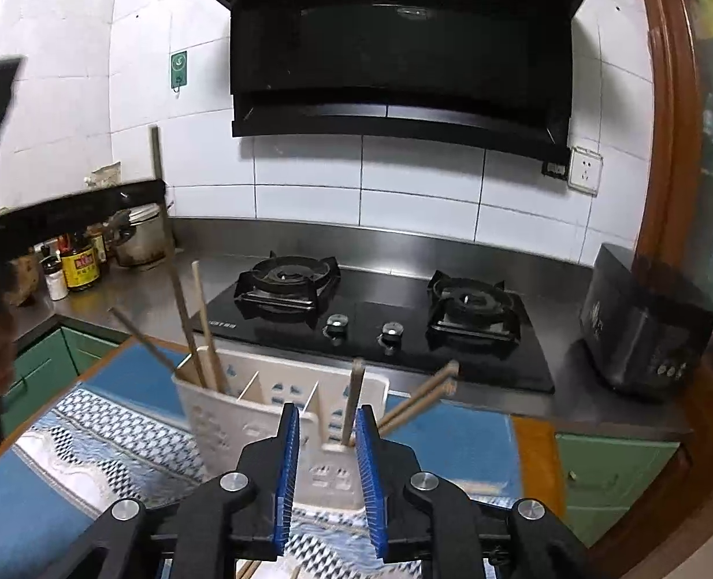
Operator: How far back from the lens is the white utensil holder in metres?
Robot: 0.286 metres
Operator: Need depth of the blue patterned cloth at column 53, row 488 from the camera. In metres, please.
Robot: 0.263 metres
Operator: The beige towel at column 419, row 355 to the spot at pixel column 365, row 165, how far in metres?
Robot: I can't answer that: there isn't a beige towel in the photo.
